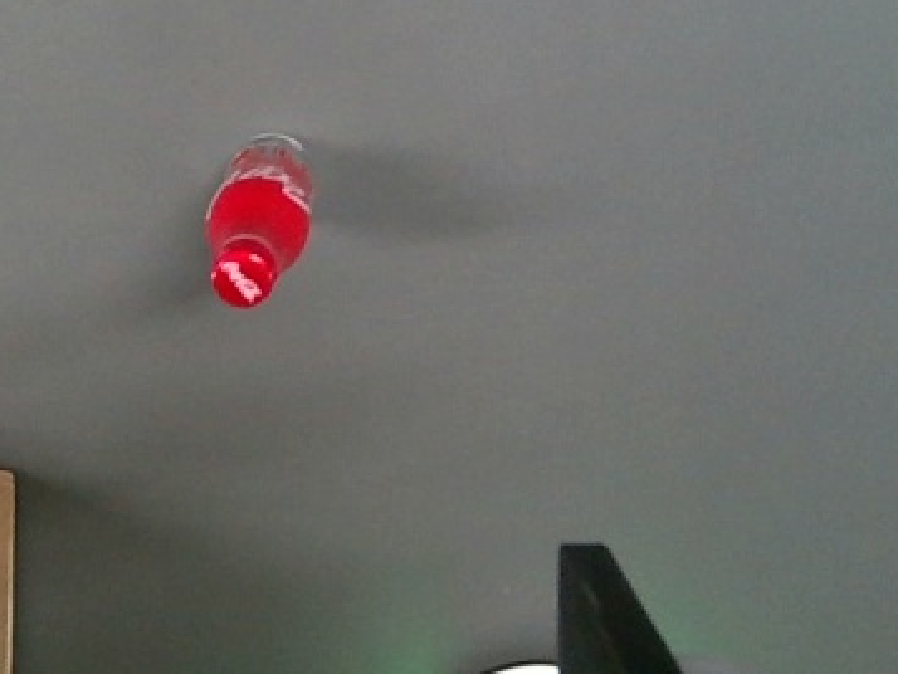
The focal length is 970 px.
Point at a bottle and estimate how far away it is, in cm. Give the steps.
Position in the image: (257, 217)
Opposite edges: (207, 215), (307, 226)
Apparent size = √((307 − 207)² + (226 − 215)²) = 101 px
Actual size ≈ 5.0 cm
Depth = focal length × actual size ÷ apparent size = 970 × 5.0 ÷ 101 = 48.0 cm
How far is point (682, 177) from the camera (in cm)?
58.5
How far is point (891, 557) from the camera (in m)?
0.661
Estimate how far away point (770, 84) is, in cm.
56.9
